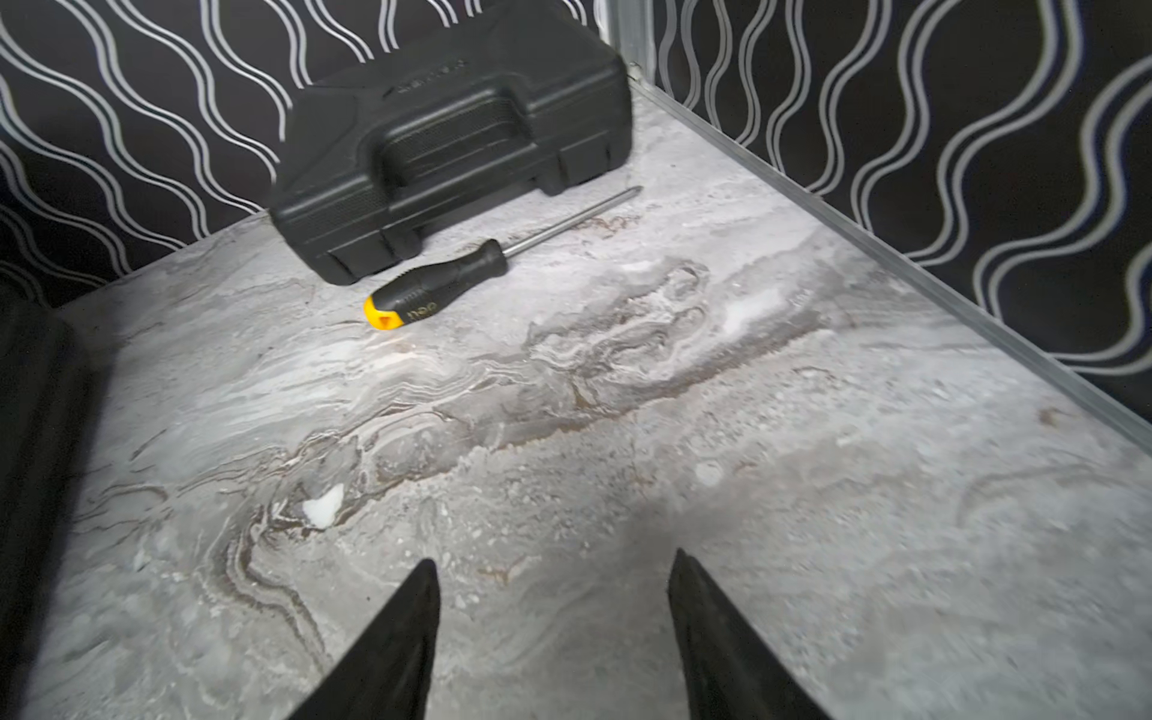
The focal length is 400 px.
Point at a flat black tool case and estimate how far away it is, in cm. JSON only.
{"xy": [449, 143], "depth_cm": 26.8}
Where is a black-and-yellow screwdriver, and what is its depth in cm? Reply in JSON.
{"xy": [435, 286], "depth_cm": 23.9}
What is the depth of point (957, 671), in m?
0.119
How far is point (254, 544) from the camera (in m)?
0.191
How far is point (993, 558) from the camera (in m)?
0.131
